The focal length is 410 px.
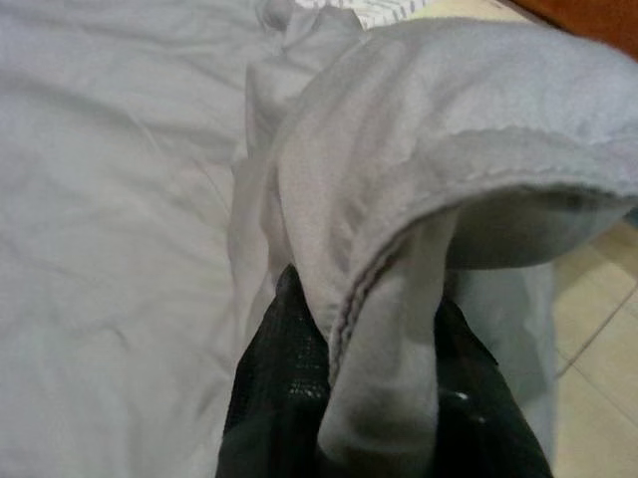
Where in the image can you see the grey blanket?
[419, 220]

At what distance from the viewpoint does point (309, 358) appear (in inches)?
2.41

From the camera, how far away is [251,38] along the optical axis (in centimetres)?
36.7

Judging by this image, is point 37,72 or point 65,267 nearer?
point 65,267

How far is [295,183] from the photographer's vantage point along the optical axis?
0.268 feet

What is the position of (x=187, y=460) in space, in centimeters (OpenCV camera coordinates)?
(-6.4, 10.8, 19.1)

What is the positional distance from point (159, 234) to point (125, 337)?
0.223 feet

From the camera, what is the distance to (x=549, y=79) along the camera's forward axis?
63 mm

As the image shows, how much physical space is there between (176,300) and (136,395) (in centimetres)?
5.5

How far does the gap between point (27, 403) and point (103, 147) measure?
17.7cm

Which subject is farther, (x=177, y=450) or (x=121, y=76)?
(x=121, y=76)

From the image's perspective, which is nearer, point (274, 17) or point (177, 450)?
point (177, 450)

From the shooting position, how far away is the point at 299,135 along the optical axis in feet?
0.29

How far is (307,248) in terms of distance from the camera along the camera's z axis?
0.07 m

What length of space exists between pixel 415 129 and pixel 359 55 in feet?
0.13

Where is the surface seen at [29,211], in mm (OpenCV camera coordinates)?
(-193, -17, 264)

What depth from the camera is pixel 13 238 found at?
25.4 cm

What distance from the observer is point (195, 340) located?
0.724 feet
